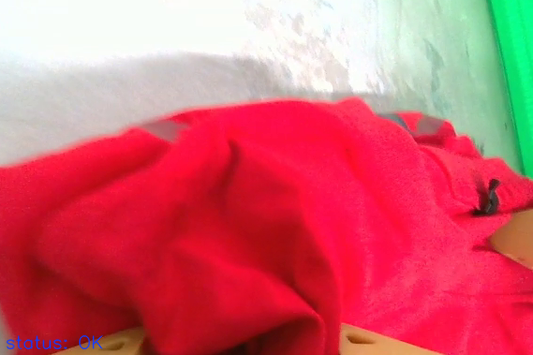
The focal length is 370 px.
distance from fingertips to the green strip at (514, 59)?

0.442 m

